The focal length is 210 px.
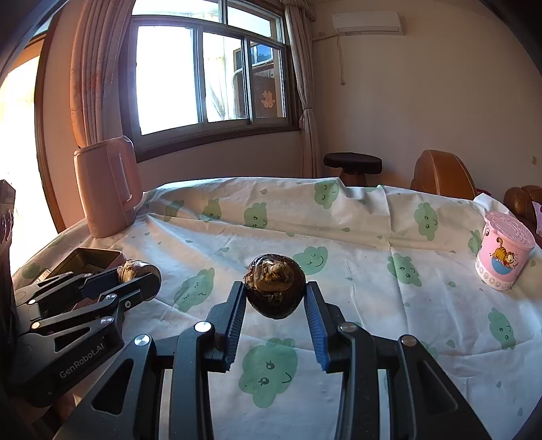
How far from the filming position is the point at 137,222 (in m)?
0.41

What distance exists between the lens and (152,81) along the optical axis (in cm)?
89.9

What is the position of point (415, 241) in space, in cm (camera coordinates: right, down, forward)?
(21.5, 1.2, 26.2)

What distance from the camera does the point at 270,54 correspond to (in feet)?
5.34

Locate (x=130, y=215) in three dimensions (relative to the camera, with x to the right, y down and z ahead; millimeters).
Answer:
(-339, -42, 408)

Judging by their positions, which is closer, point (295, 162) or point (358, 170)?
point (358, 170)

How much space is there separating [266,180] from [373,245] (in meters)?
0.22

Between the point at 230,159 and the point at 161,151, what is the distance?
0.58m

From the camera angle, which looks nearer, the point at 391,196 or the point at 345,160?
the point at 391,196

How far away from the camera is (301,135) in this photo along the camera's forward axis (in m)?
2.12

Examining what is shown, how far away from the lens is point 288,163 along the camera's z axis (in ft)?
6.93

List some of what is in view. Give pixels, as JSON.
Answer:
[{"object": "mug", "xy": [505, 250]}]

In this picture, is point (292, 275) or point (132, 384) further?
point (292, 275)

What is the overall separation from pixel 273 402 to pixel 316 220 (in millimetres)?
256

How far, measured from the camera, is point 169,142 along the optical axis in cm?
110.9

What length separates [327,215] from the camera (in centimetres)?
31.5

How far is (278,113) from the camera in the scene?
200.7cm

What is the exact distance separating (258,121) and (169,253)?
1.78 metres
